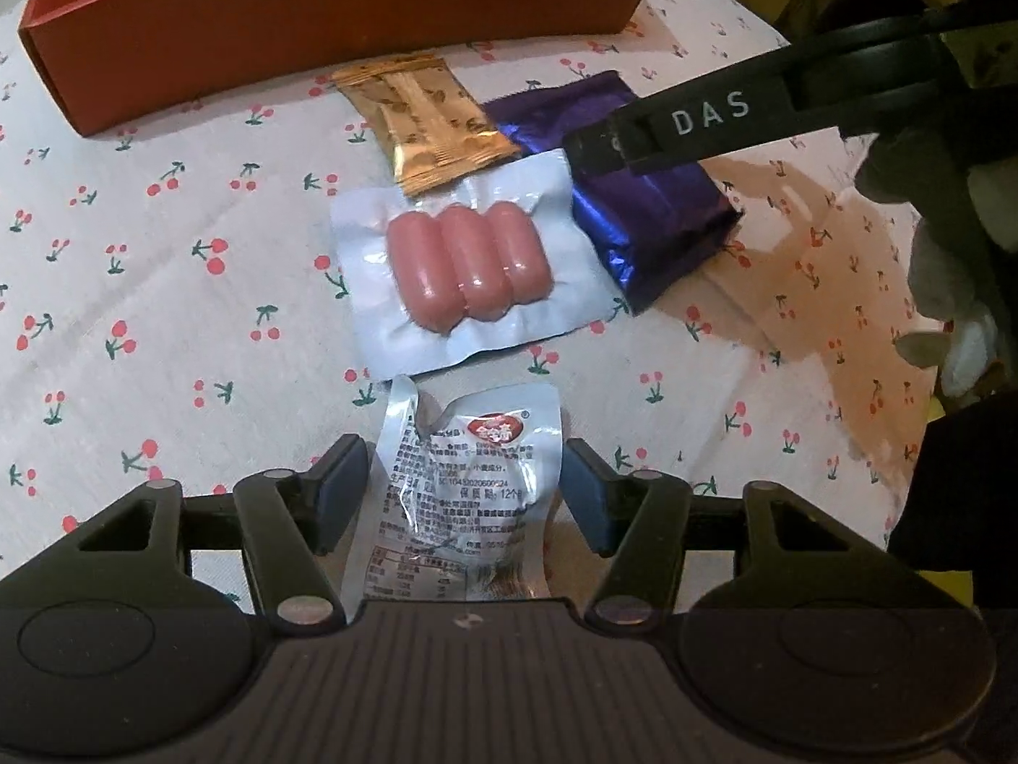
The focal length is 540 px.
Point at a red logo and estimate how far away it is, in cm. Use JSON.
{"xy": [495, 428], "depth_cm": 15.7}
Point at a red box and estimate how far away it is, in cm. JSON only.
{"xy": [253, 14], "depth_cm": 16.9}
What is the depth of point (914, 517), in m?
0.190
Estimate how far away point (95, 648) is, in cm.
4.4
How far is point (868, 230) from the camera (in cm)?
24.8
